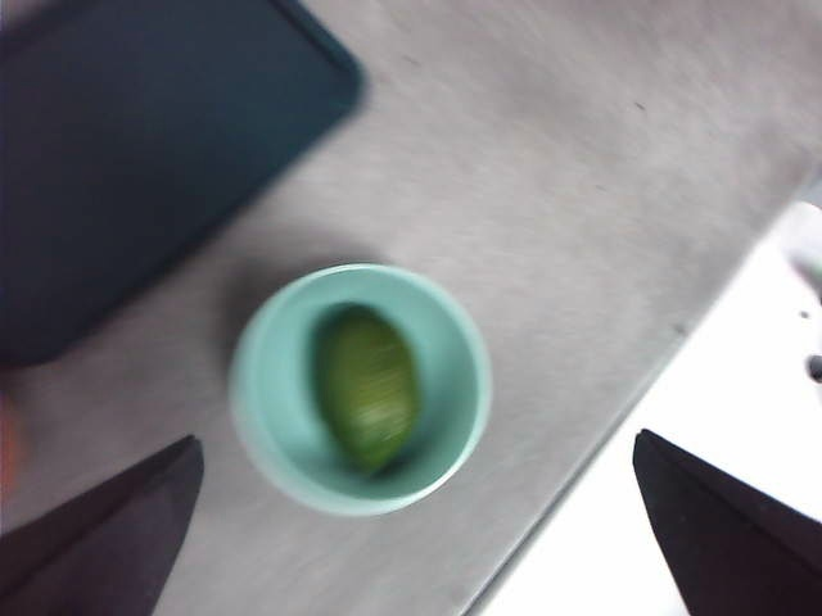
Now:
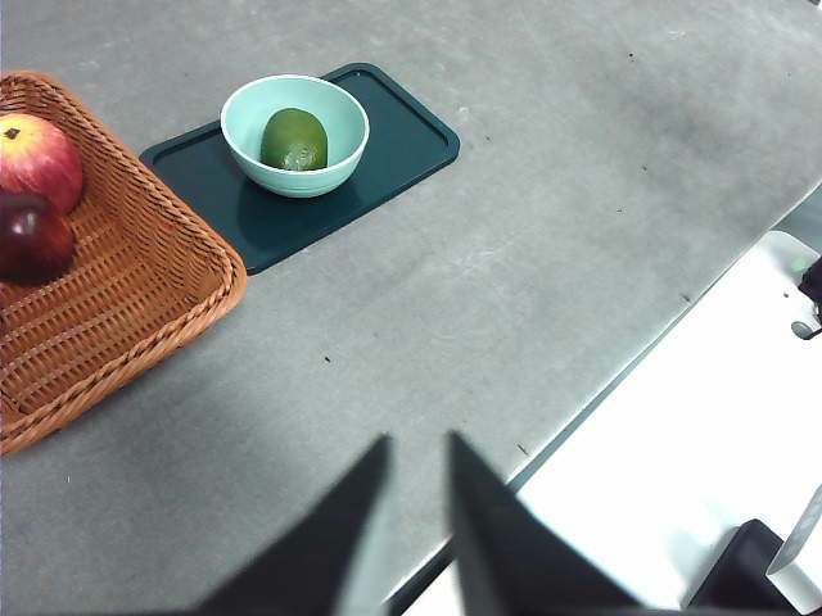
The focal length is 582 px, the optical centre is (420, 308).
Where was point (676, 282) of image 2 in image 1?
[668, 306]
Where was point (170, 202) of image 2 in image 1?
out of view
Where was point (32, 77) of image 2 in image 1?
out of view
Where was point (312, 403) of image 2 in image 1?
hidden
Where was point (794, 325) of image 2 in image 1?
[811, 361]
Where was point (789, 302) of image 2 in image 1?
[807, 325]
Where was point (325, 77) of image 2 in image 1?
out of view
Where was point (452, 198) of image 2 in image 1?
[356, 187]
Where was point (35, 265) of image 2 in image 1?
out of view
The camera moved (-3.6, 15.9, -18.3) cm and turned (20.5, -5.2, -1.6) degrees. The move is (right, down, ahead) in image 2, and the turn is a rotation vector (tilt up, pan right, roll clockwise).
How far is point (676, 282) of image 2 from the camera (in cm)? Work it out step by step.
In image 1: (668, 306)
Lens distortion: small
With the camera's turn undone = (668, 306) rotated by (-20.5, 5.2, 1.6) degrees = (751, 537)
Disparity in y = 537 - 282 = 255 px
Pixels from centre = 537 - 308 = 229 px
Depth = (focal length · move down - pixels from centre · move ahead) / disparity = (582 · 15.9 - 229 · (-18.3)) / 255 = (9253.8 - (-4190.7)) / 255 = 13444.5 / 255 = 52.7 cm
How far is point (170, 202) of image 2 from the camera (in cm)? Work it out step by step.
In image 1: out of view, so can't triangulate
Estimated depth ≈ 41.7 cm
